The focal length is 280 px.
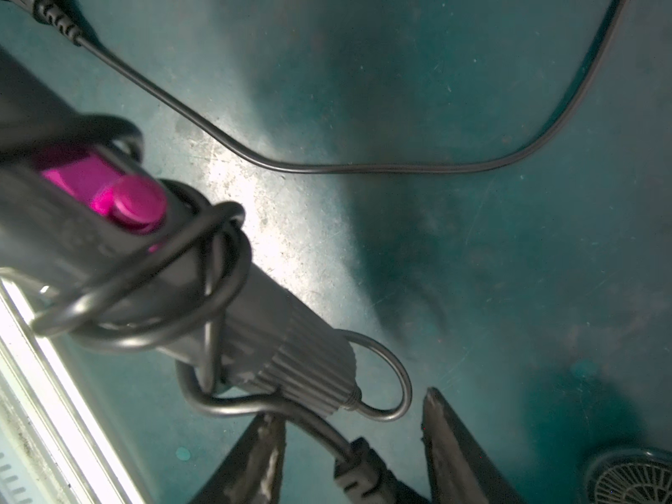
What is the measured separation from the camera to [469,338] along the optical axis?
17.1 centimetres

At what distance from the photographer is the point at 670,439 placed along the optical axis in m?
0.160

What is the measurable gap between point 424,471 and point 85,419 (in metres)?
0.264

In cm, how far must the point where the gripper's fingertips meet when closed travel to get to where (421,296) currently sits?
9.3

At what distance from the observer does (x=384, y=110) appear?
0.158 m

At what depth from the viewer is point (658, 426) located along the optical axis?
16.0 cm

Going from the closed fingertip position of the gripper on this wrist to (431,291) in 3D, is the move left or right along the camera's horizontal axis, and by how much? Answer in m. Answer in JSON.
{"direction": "right", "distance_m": 0.053}

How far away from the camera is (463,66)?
5.74 inches

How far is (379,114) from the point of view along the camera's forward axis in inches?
6.24

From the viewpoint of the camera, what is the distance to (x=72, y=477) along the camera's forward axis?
0.245 meters

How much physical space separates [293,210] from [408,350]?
0.362ft

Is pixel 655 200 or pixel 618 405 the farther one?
pixel 618 405

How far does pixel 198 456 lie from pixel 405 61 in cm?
29.5

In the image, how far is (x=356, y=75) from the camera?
0.516 ft

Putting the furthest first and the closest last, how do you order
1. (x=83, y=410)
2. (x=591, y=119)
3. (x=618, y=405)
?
1. (x=83, y=410)
2. (x=618, y=405)
3. (x=591, y=119)

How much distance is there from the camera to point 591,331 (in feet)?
0.515

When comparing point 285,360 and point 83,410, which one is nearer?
point 285,360

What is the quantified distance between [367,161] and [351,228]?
0.038 metres

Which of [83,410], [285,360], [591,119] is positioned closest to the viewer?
[285,360]

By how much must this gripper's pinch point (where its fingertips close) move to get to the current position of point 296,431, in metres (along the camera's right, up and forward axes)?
(-0.033, -0.072, 0.113)

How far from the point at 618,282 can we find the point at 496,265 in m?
0.065

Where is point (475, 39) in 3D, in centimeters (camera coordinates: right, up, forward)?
(7.3, 10.4, 14.3)

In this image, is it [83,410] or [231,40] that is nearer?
[231,40]

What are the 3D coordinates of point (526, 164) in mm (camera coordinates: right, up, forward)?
(104, 45, 148)

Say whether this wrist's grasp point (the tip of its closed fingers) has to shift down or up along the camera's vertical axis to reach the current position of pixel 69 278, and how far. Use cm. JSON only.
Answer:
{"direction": "up", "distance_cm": 4.4}

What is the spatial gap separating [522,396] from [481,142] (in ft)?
0.479

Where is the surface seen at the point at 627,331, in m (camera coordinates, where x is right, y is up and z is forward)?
(0.166, -0.042, 0.153)
